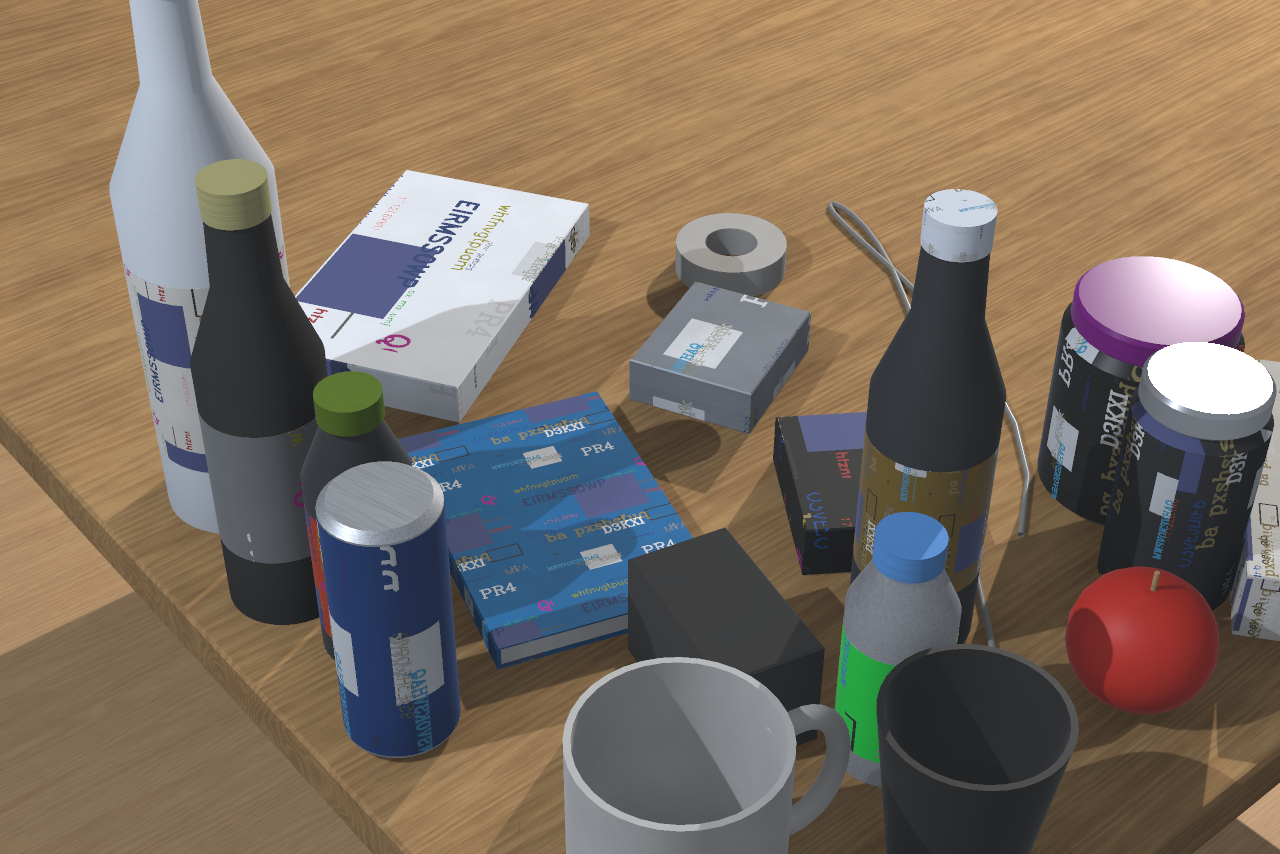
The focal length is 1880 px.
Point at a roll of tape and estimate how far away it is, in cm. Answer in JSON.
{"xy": [733, 238], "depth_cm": 116.6}
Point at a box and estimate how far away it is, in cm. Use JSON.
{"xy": [720, 356], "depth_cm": 103.9}
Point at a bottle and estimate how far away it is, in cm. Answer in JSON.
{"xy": [891, 624], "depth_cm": 77.6}
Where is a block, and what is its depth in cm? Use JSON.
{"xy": [722, 618], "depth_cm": 83.0}
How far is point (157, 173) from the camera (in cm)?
84.4
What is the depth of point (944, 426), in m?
0.808
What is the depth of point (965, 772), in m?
0.802
